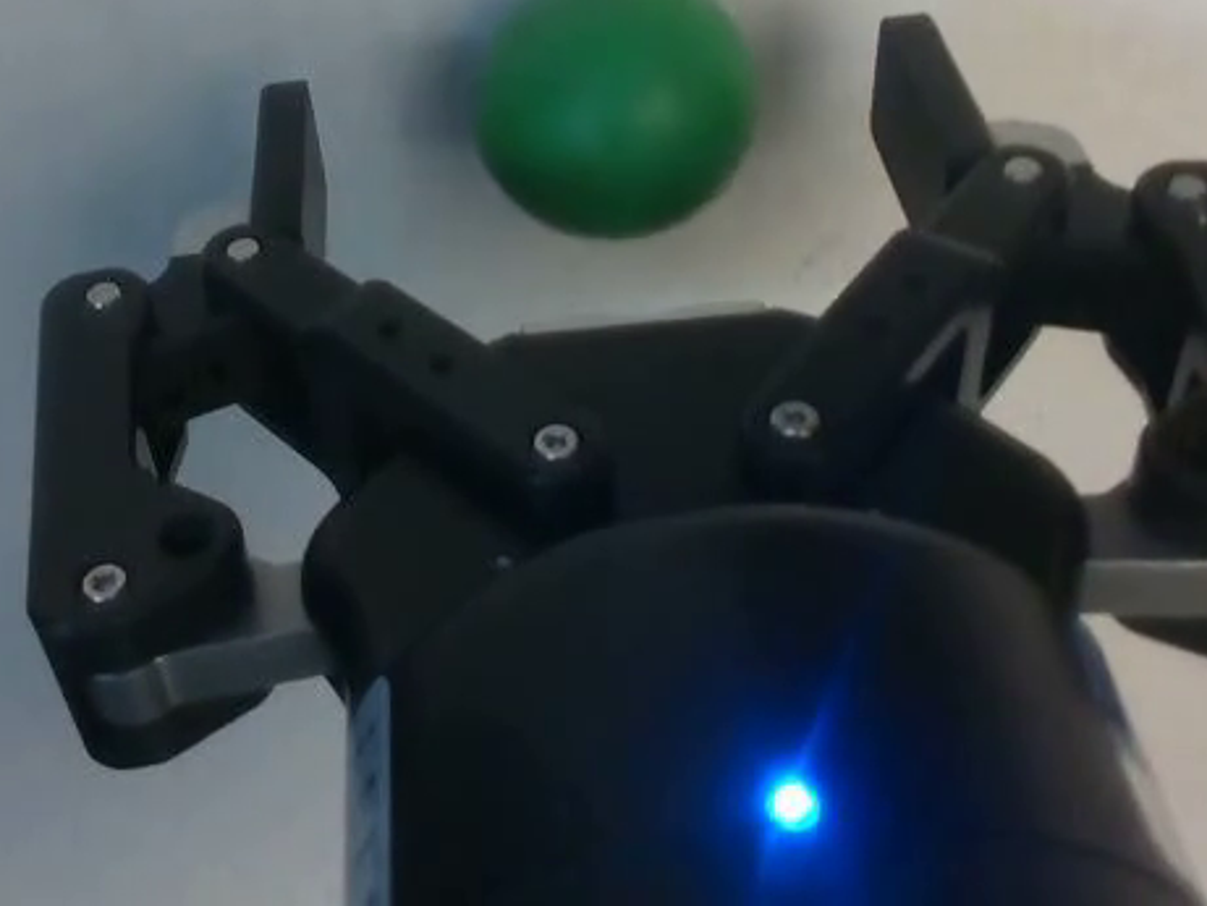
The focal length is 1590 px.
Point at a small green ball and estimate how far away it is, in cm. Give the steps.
Position in the image: (613, 95)
Endpoints: (499, 185), (721, 5)
Span in pixels = sqrt((721 - 499)^2 + (185 - 5)^2) = 286 px
Physical span: about 4.3 cm
Depth = focal length * physical span / span in pixels = 1590 * 4.3 / 286 = 23.9 cm
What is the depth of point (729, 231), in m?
0.296
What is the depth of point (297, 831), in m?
0.422
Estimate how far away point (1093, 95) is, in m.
0.276
